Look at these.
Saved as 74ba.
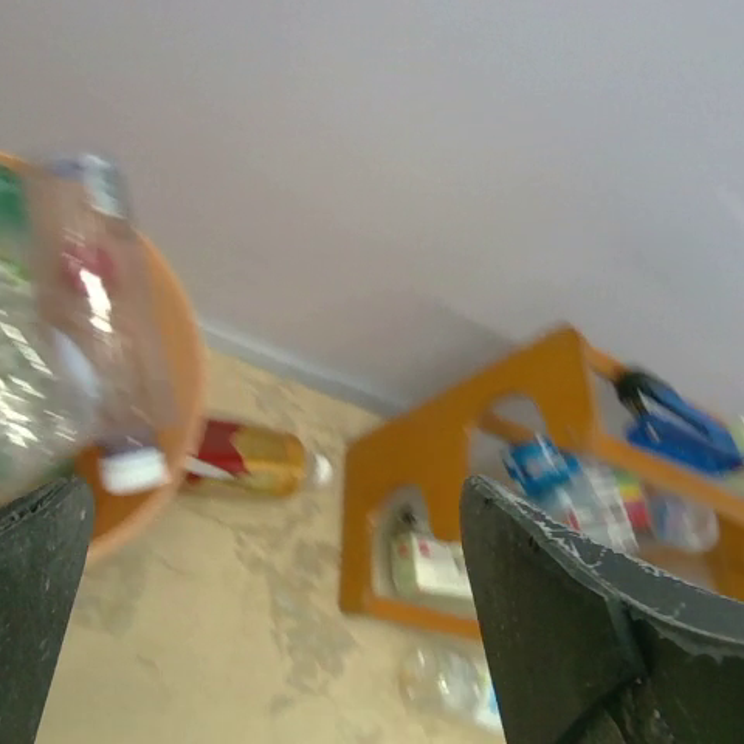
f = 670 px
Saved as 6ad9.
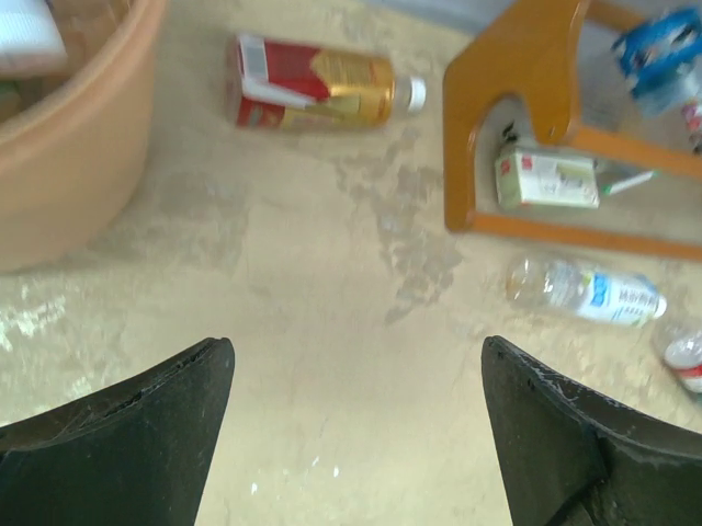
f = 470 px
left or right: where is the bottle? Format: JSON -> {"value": "right"}
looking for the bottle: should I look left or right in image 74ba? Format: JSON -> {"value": "left"}
